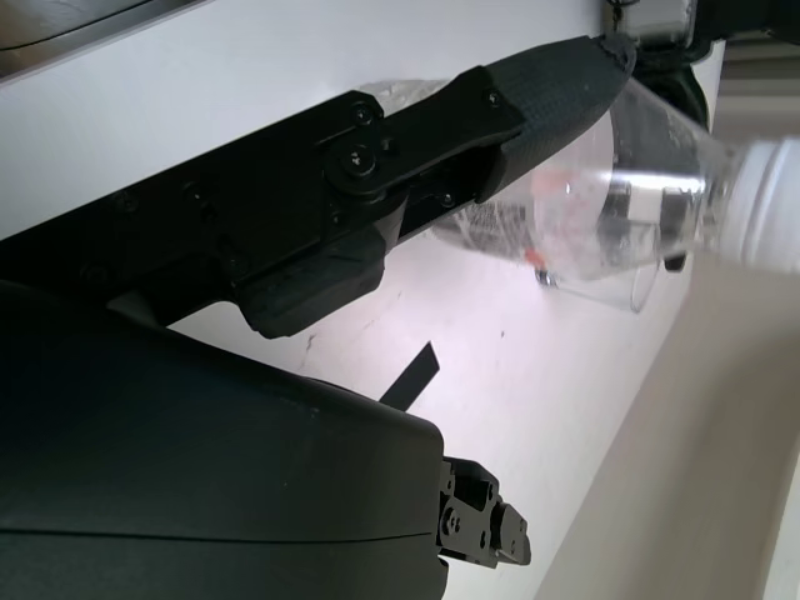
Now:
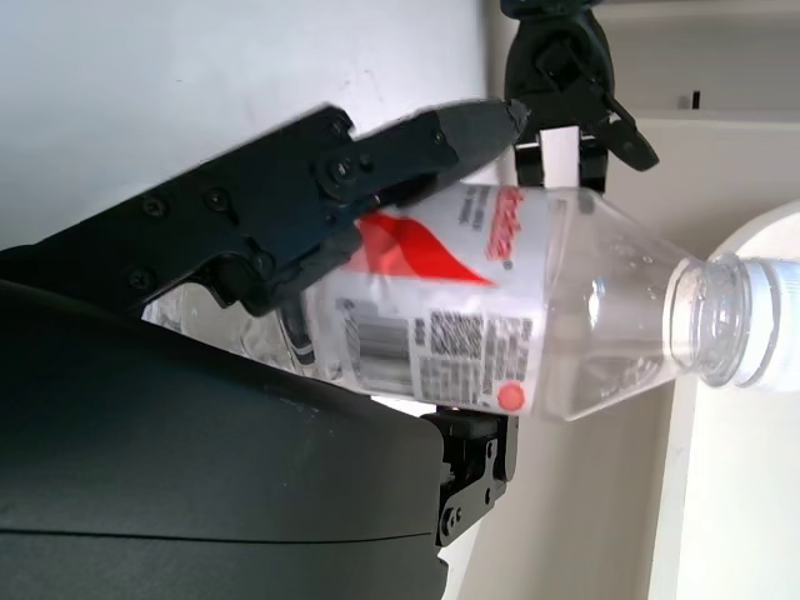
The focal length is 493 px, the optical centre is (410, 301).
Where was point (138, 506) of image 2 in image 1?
on the gripper
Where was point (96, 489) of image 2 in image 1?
on the gripper
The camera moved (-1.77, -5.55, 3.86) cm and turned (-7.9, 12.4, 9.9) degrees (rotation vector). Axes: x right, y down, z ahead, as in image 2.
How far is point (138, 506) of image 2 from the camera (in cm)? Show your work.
Same point in image 1: it moves with the camera, so can't triangulate
Depth ~ 5.2 cm
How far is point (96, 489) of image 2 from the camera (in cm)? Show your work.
Same point in image 1: it moves with the camera, so can't triangulate
Depth ~ 4.9 cm
